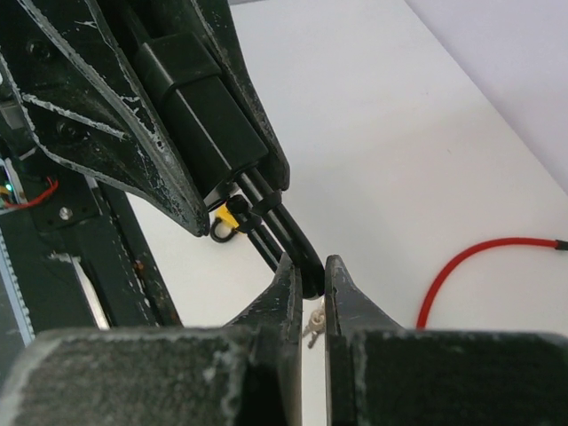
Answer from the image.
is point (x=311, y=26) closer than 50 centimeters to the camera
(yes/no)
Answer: no
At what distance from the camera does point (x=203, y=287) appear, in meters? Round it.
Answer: 0.50 meters
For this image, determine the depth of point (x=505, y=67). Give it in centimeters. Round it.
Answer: 70 centimeters
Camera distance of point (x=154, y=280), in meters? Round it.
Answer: 0.49 meters
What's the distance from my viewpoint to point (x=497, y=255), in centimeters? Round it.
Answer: 59 centimeters
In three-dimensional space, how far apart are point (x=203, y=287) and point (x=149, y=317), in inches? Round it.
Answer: 3 inches
